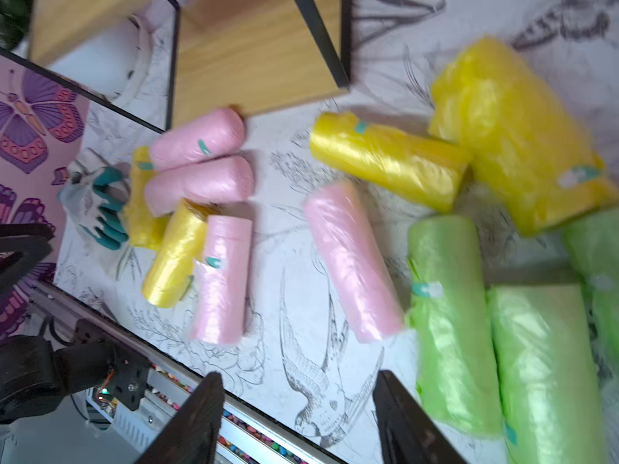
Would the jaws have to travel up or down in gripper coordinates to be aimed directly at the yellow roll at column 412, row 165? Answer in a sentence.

In gripper coordinates, pointing straight at the yellow roll at column 412, row 165 requires the gripper to move up.

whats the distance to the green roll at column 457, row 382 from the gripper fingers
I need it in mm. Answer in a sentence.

Right now, the green roll at column 457, row 382 is 155 mm from the gripper tips.

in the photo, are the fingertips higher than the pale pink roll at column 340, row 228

No.

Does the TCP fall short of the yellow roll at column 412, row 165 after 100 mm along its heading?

yes

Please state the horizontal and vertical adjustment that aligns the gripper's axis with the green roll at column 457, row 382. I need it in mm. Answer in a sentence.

In the tool frame, pointing the fingers straight at the green roll at column 457, row 382 calls for a shift of 112 mm to the right and 85 mm down.

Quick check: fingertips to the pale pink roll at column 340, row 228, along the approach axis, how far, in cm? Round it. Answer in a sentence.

Projected onto the approach axis, the distance from the fingertips to the pale pink roll at column 340, row 228 comes to 16 cm.

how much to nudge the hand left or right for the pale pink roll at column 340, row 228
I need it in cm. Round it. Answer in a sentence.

The off-center distance of the pale pink roll at column 340, row 228 from the gripper centerline is 4 cm to the right.

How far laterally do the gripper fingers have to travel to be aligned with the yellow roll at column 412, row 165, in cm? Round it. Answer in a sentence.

The horizontal offset in the image from the tool tip to the yellow roll at column 412, row 165 is 9 cm to the right.

